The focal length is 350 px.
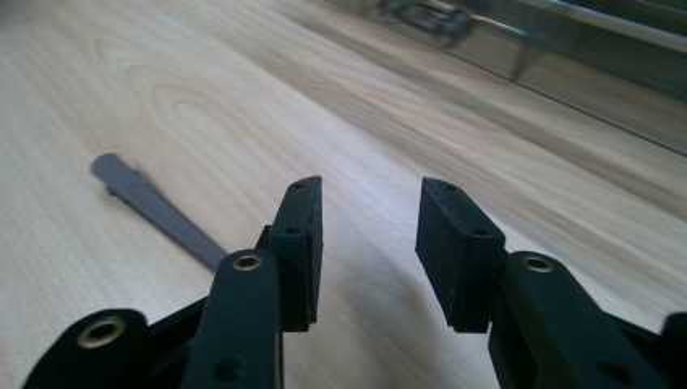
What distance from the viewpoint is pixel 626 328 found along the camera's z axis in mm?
61

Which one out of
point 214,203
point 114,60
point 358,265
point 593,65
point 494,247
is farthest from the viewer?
point 114,60

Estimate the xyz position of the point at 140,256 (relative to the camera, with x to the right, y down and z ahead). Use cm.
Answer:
(-7.6, 2.4, 13.2)

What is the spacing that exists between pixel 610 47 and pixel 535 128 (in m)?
0.07

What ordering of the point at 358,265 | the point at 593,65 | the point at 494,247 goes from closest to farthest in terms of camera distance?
the point at 494,247 → the point at 358,265 → the point at 593,65

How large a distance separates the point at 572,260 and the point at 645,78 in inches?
4.27

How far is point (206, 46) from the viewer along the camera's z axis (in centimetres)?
21.0

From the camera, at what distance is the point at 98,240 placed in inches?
5.41

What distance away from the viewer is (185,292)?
12.2 cm

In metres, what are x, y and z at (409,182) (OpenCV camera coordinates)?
(0.026, -0.005, 0.141)

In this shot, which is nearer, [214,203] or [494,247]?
[494,247]

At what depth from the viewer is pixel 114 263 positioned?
13.1cm

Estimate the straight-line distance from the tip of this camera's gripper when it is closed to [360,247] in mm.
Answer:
19

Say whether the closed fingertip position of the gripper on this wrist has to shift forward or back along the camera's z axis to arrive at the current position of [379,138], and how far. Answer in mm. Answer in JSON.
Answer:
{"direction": "forward", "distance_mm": 43}

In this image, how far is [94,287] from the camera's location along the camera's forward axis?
0.13 metres

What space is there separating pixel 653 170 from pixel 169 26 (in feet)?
0.89

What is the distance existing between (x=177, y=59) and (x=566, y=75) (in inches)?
8.24

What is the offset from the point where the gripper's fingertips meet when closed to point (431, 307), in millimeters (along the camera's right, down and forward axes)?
(20, 30, 0)

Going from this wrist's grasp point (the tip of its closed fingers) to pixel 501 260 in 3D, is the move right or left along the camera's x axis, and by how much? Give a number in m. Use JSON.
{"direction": "right", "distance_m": 0.023}

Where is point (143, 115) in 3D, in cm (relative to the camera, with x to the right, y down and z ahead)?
(-10.1, -4.0, 17.8)

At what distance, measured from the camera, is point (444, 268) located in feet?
0.27

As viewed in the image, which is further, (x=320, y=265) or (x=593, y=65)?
(x=593, y=65)

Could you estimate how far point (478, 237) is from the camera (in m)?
0.07

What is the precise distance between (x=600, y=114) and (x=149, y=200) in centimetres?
19.7

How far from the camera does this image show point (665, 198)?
12.7cm

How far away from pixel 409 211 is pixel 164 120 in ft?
0.42

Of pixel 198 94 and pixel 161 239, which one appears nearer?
pixel 161 239
